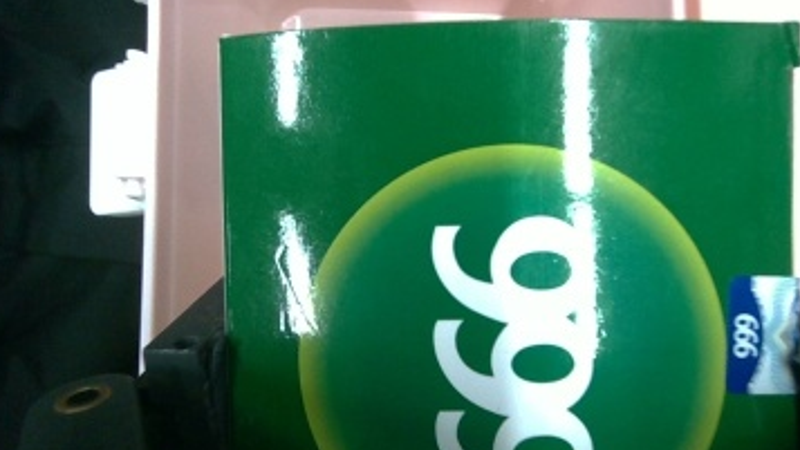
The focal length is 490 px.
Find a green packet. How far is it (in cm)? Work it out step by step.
Pixel: (507, 182)
Endpoints: (227, 267), (789, 267)
Size in the image = 789 - 227 = 562 px
Physical size ~ 7.6 cm
Depth = focal length * physical size / size in the image = 490 * 7.6 / 562 = 6.6 cm
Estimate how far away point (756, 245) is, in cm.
6.5
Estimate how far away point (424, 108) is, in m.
0.063
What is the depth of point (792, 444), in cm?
6.8
